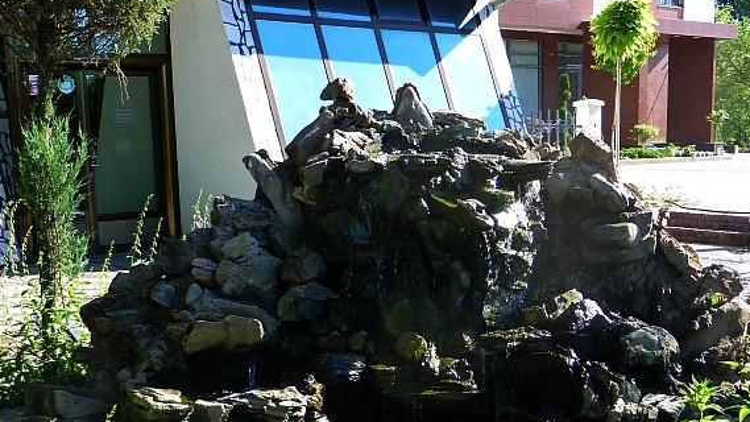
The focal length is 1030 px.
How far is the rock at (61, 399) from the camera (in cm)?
465.0
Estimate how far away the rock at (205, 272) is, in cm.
520.0
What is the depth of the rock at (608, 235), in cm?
525.0
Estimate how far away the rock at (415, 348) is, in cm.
490.0
